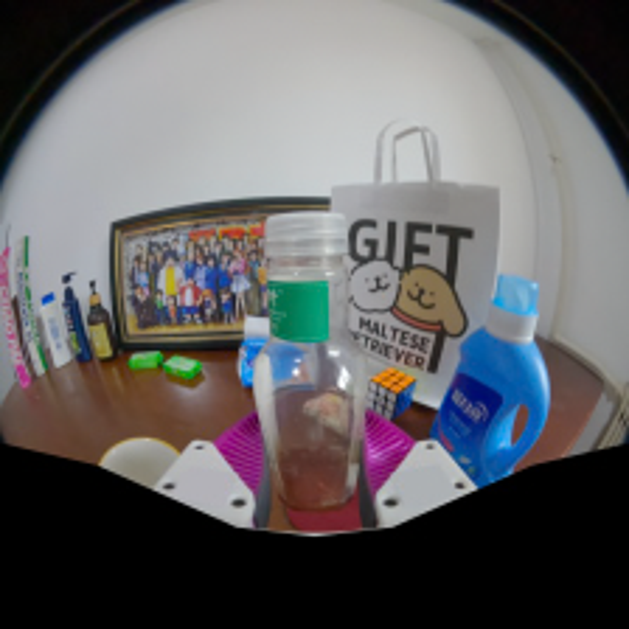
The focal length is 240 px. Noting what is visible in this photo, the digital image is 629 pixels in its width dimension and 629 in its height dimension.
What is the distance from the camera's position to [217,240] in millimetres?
513

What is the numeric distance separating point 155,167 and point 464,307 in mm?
752

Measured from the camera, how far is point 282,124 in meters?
0.49

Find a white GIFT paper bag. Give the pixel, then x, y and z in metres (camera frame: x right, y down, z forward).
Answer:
(414, 268), at (0.141, -0.064, 0.329)

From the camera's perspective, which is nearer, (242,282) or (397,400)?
(397,400)

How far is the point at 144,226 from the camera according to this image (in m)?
0.46

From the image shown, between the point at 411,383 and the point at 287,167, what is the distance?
54.9 centimetres

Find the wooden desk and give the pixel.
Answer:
[85, 411]

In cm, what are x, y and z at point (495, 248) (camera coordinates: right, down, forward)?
(21.5, -7.8, 22.7)

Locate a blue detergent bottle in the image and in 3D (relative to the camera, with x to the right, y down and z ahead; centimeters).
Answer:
(495, 400), at (17.4, 8.4, 17.7)

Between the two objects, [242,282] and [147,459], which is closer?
[147,459]

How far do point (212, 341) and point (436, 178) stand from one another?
54.4 cm

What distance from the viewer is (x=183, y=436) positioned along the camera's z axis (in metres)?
0.28

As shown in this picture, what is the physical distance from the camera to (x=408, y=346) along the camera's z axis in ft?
1.17

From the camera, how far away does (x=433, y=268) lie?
11.97 inches

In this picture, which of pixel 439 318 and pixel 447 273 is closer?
pixel 447 273

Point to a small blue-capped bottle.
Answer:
(256, 346)

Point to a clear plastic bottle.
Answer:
(307, 394)

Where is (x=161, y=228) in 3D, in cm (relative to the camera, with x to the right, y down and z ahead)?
(-37.6, -20.5, 48.3)

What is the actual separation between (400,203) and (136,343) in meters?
0.65

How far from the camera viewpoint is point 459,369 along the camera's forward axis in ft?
0.78

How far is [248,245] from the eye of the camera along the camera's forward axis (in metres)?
0.53
